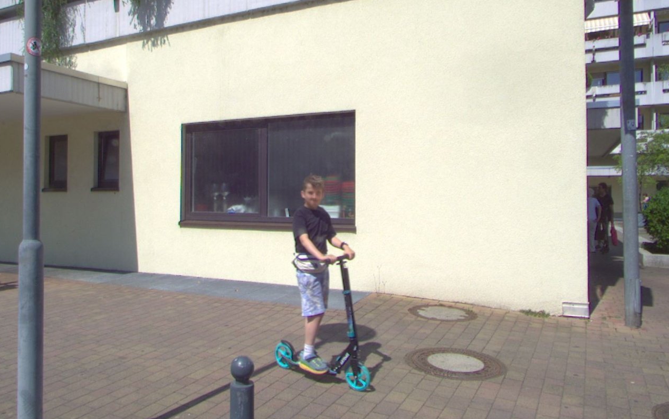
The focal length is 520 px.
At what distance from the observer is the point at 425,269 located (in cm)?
658

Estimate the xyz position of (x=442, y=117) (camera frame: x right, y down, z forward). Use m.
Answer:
(1.32, -1.10, 6.48)

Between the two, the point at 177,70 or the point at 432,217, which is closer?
the point at 432,217

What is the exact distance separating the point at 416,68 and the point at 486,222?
2012mm

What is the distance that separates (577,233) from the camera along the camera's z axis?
596 cm

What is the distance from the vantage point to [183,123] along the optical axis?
316 inches

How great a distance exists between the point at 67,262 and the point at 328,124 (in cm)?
551

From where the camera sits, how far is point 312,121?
24.0 feet

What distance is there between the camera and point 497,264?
628 cm

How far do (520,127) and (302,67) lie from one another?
9.56 ft

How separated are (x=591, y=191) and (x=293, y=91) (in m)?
3.87

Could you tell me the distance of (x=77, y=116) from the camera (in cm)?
892

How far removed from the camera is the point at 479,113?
6.30 meters

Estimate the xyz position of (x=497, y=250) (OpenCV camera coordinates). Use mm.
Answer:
(1878, 444, 6256)

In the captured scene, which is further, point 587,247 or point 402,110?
point 402,110

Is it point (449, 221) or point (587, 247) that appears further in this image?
point (449, 221)

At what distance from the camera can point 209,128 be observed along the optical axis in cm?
790

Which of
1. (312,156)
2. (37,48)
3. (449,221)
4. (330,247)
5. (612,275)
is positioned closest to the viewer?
(37,48)

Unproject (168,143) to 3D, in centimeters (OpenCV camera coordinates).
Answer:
(-270, -102, 815)

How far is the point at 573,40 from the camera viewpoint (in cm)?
592

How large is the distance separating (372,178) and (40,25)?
486cm

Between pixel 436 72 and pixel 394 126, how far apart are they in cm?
80

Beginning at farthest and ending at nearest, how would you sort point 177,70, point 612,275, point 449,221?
1. point 612,275
2. point 177,70
3. point 449,221
